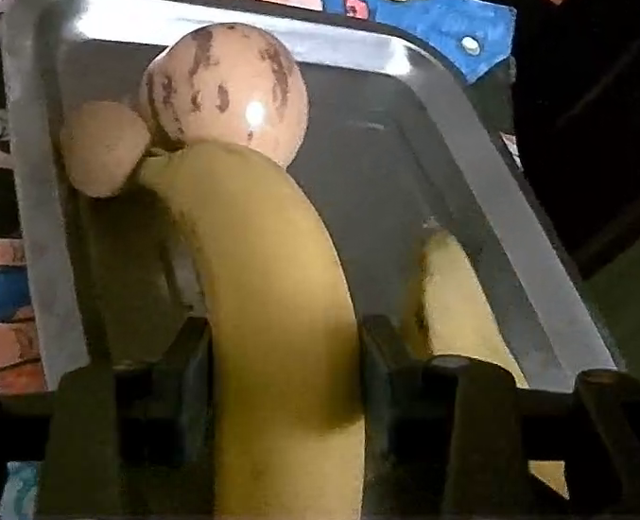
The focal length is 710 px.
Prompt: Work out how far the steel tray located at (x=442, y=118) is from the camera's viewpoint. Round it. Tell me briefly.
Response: 31 centimetres, roughly.

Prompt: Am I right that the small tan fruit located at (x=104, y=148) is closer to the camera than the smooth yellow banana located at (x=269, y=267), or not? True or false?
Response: False

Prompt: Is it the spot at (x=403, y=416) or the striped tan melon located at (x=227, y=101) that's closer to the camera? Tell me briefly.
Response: The spot at (x=403, y=416), by the look of it.

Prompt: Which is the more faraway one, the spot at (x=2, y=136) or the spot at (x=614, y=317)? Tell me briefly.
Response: I'd go with the spot at (x=614, y=317).

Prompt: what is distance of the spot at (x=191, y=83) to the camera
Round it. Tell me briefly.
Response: Around 18 centimetres.

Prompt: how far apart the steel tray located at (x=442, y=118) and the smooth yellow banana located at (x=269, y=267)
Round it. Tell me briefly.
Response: ~18 centimetres

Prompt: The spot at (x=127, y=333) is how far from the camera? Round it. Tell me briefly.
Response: It's about 18 centimetres away.

